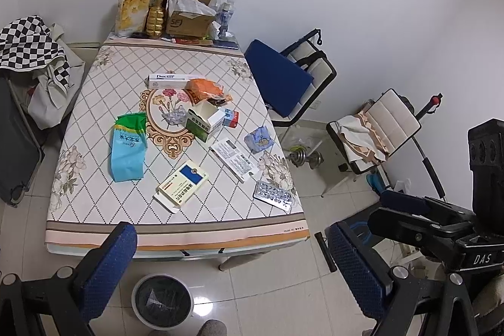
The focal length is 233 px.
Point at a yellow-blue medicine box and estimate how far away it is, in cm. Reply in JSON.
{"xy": [184, 183], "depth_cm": 58.2}
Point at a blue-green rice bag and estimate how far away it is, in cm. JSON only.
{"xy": [129, 147], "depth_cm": 57.0}
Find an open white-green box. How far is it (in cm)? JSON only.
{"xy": [205, 120], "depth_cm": 64.9}
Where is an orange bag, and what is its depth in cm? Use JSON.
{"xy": [207, 88], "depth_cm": 78.2}
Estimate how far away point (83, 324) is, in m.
0.045
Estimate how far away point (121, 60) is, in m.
0.831
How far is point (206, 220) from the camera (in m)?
0.561
